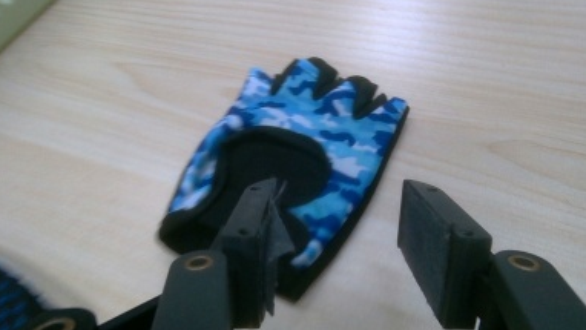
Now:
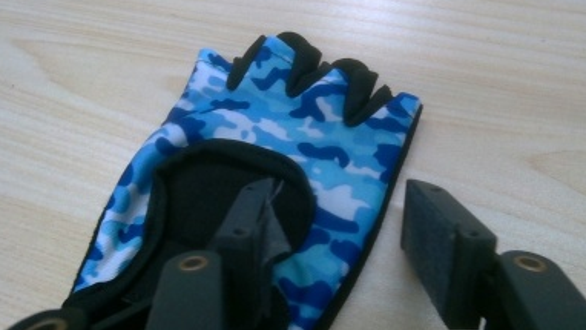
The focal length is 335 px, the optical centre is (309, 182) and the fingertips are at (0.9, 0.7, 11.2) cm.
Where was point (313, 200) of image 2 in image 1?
[329, 165]
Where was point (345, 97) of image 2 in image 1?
[354, 100]
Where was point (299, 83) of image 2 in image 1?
[321, 91]
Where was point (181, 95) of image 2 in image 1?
[237, 99]
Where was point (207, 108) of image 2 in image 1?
[256, 106]
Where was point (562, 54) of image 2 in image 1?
[516, 74]
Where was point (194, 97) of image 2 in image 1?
[246, 99]
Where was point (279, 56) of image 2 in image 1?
[308, 72]
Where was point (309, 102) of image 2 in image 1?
[328, 103]
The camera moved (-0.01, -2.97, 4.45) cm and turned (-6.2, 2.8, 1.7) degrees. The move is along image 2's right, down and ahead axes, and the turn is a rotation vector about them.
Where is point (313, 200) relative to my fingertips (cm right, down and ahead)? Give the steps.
Match in image 1: (329, 165)
Lens distortion: small
With the camera's turn undone = (329, 165) rotated by (6.2, -2.8, -1.7) degrees = (312, 128)
Disparity in y = 128 − 200 = -72 px
Pixels from centre = 128 − 182 = -54 px
Depth = (focal length × move down − pixels from centre × move ahead) ÷ disparity = (335 × (-2.97) − (-54) × 4.45) ÷ (-72) = (-994.95 − (-240.3)) ÷ (-72) = -754.65 ÷ (-72) = 10.5 cm
Right of the camera = (x − centre x) × depth ÷ focal length = (313 − 309) × 10.5 ÷ 335 = 0.1 cm
Down from the camera = (y − centre y) × depth ÷ focal length = (200 − 182) × 10.5 ÷ 335 = 0.6 cm
Offset = (right, down, depth) − fingertips = (0.1, 0.6, 10.5) − (0.9, 0.7, 11.2) = (-0.8, -0.1, -0.7) cm
Between the fingers? yes
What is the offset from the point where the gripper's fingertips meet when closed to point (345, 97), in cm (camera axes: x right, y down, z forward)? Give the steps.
Match in image 1: (354, 100)
Lens distortion: small
With the camera's turn undone = (354, 100) rotated by (6.2, -2.8, -1.7) degrees = (336, 60)
Disparity in y = 60 − 97 = -37 px
Pixels from centre = 60 − 182 = -122 px
Depth = (focal length × move down − pixels from centre × move ahead) ÷ disparity = (335 × (-2.97) − (-122) × 4.45) ÷ (-37) = (-994.95 − (-542.9)) ÷ (-37) = -452.05 ÷ (-37) = 12.2 cm
Right of the camera = (x − centre x) × depth ÷ focal length = (345 − 309) × 12.2 ÷ 335 = 1.3 cm
Down from the camera = (y − centre y) × depth ÷ focal length = (97 − 182) × 12.2 ÷ 335 = -3.1 cm
Offset = (right, down, depth) − fingertips = (1.3, -3.1, 12.2) − (0.9, 0.7, 11.2) = (0.4, -3.8, 1.0) cm
Between the fingers? no
